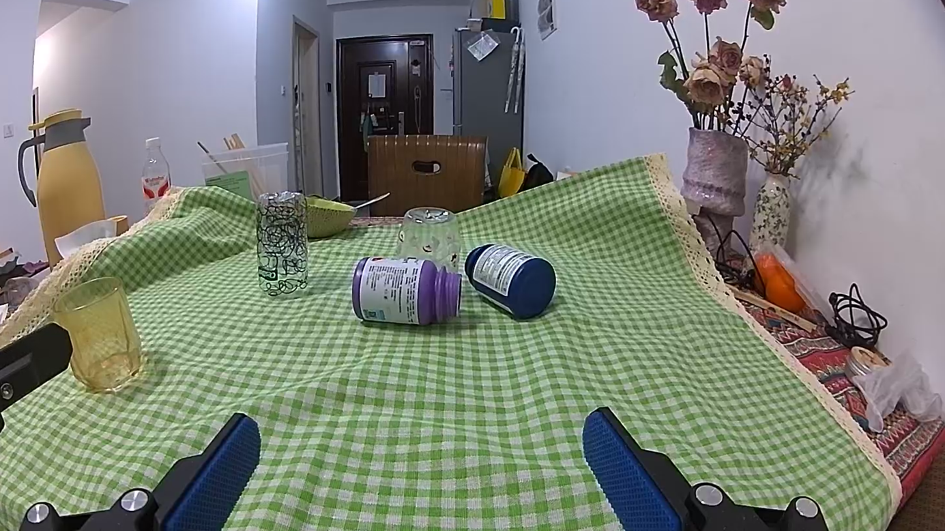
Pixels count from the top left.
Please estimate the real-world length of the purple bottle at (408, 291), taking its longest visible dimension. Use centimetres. 10.0
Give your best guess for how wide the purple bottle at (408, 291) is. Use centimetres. 6.1
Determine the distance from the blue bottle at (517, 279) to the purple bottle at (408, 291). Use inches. 4.1
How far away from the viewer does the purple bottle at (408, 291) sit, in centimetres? 36.0
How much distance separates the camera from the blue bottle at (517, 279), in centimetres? 37.7
